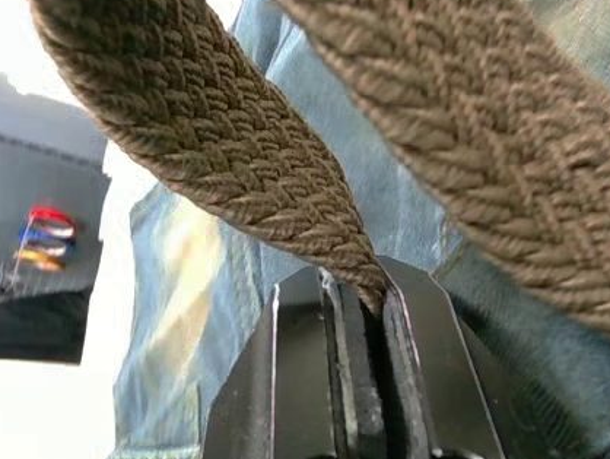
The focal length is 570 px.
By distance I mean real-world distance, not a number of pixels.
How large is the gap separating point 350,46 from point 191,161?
0.022 metres

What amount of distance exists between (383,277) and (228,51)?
0.034 meters

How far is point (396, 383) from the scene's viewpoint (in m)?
0.064

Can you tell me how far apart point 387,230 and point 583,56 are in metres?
0.050

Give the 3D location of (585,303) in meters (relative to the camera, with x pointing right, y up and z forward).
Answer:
(0.031, -0.008, 0.062)

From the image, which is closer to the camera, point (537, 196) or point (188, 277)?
point (537, 196)

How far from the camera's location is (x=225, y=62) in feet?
0.220

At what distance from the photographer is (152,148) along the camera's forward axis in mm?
63

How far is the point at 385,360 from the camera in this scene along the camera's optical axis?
6.8 centimetres

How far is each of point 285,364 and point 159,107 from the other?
3.2 cm

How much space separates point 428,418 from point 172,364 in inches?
7.92

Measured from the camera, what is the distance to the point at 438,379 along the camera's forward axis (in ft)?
0.199

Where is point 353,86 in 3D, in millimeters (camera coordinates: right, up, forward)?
(5, 14, 58)

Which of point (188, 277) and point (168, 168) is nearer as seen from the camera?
point (168, 168)

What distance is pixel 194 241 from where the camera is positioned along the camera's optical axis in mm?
256

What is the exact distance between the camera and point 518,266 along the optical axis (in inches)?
2.46

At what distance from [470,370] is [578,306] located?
1.4 centimetres

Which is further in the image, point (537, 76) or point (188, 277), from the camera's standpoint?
point (188, 277)

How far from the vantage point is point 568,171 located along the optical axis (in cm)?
6.0

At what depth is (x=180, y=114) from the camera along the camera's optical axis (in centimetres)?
6.5

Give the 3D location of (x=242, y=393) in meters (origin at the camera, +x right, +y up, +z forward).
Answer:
(-0.007, -0.018, 0.062)
